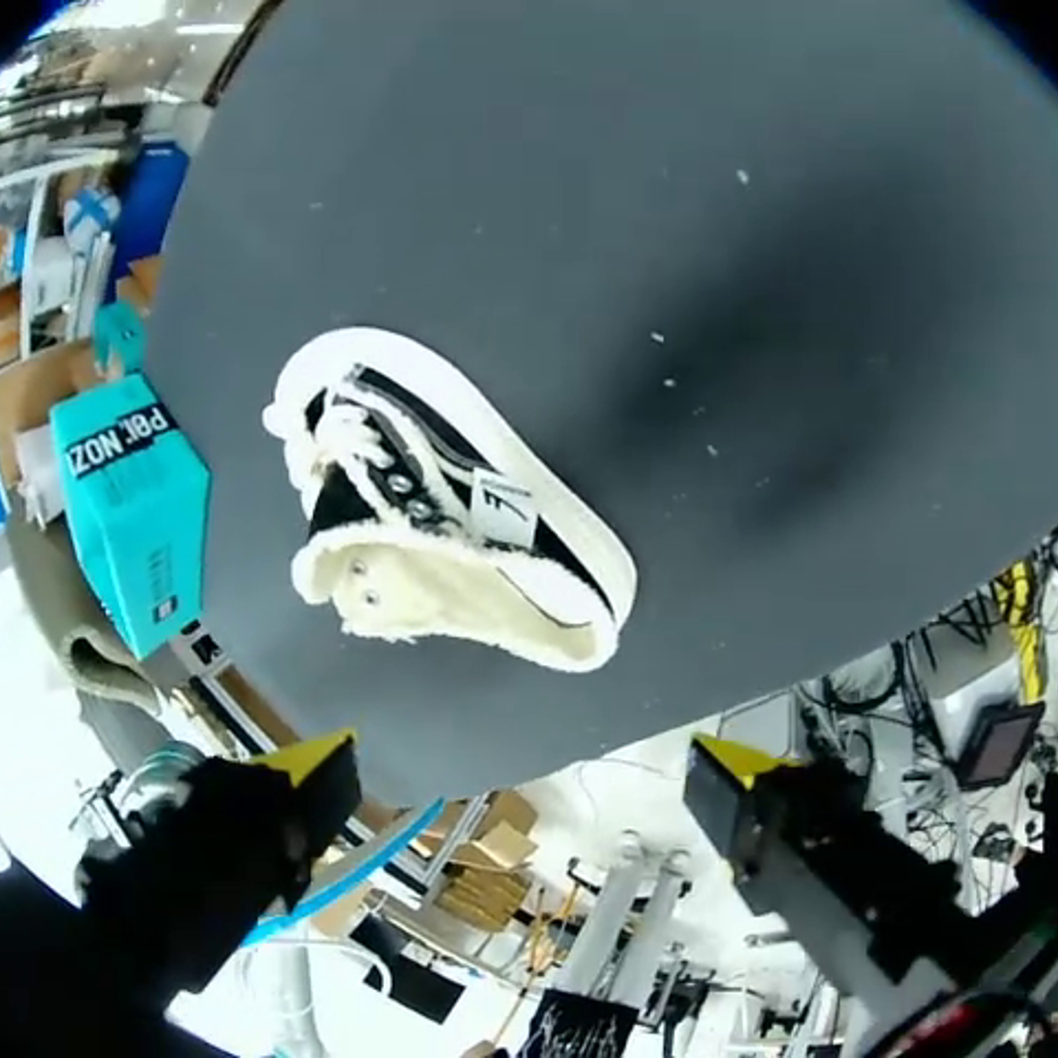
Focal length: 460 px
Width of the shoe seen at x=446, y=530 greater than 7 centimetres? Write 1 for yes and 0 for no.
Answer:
1
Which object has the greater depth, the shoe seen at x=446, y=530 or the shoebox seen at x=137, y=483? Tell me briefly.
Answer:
The shoebox, I'd say.
